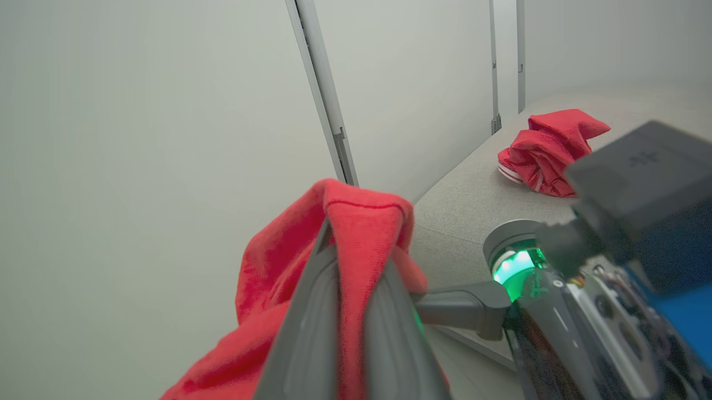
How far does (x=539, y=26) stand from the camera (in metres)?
1.15

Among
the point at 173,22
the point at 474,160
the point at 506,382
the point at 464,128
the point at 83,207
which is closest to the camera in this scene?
the point at 83,207

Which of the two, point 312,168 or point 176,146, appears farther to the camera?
point 312,168

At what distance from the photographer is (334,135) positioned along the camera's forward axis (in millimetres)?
752

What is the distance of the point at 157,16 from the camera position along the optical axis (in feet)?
1.43

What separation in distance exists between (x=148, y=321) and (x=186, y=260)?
0.416 ft

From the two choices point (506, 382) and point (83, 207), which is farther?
point (506, 382)

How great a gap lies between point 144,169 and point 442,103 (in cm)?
100.8

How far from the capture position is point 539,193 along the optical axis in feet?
1.56

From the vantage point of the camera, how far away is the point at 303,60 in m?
0.64

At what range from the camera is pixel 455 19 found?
106.1 centimetres

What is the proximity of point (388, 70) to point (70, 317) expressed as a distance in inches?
36.16

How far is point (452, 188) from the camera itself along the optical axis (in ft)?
1.98

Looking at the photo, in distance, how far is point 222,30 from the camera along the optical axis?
0.51 metres

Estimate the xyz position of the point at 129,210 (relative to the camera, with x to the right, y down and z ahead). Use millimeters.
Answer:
(-384, 34, 448)

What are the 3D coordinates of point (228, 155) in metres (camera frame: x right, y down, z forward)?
(-0.261, -0.072, 0.553)

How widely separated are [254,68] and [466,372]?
80.1 centimetres

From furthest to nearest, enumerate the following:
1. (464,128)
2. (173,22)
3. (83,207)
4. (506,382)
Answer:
(464,128) > (506,382) > (173,22) > (83,207)

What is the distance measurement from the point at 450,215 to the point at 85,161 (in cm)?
61.9

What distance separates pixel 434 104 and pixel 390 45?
317 mm

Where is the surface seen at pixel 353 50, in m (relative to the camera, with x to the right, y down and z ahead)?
(-0.007, -0.383, 0.735)

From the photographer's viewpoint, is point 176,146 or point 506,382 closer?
point 176,146

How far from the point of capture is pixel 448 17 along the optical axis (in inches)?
40.42
